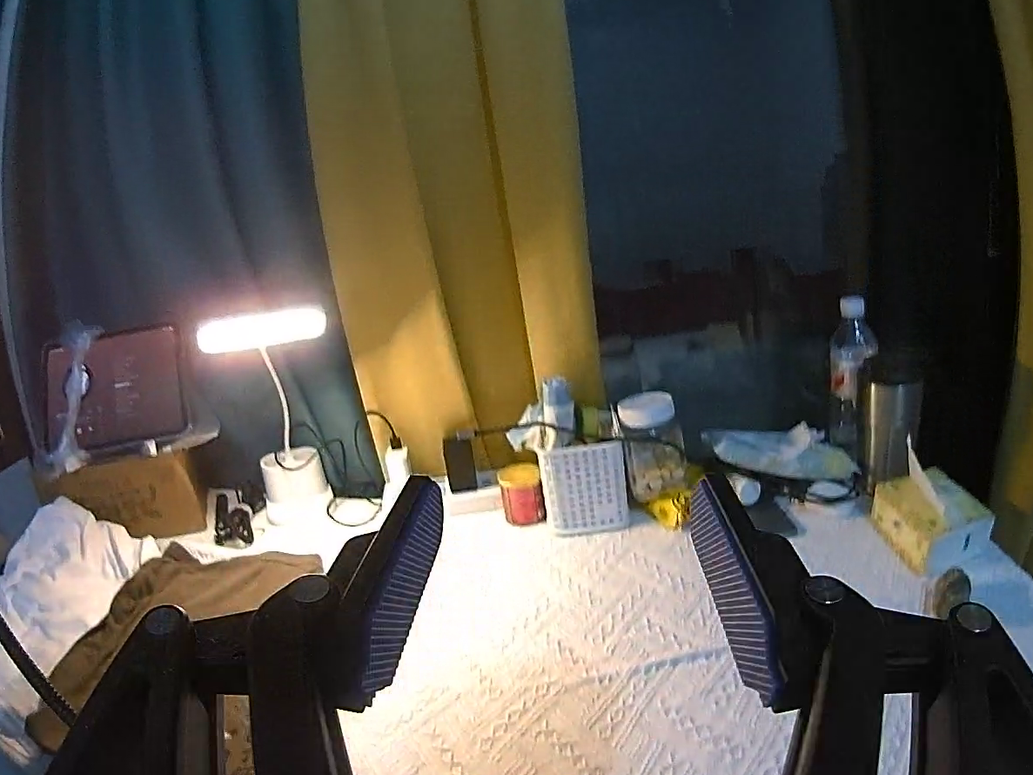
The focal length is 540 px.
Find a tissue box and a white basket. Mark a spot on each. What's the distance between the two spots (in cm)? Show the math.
Tissue box: at (932, 542), depth ≈ 39.1 cm
White basket: at (584, 480), depth ≈ 59.3 cm
Gap across the image ≈ 32.5 cm
Depth gap = 59.3 - 39.1 = 20.2 cm
Straight-line distance = √(gap across the image² + depth gap²) = √(32.5² + 20.2²) = 38.3 cm
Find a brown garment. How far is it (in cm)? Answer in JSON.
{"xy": [226, 586], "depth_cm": 46.9}
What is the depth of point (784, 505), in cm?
58.4
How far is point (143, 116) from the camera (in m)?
0.53
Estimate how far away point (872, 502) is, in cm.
54.6
